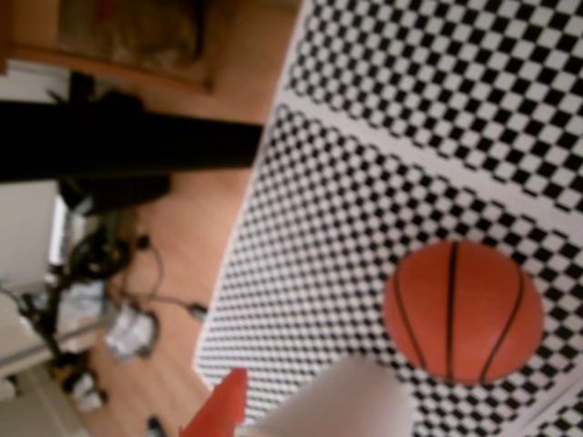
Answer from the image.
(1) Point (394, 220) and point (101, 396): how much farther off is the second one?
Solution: Approximately 156.0 centimetres.
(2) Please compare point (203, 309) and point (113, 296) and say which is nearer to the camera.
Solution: Point (203, 309).
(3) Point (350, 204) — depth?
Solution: Approximately 18.8 centimetres.
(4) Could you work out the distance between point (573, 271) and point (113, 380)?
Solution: Approximately 200.7 centimetres.
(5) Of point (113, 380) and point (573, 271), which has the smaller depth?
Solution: Point (573, 271).
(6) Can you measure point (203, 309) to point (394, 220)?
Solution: Approximately 99.0 centimetres.
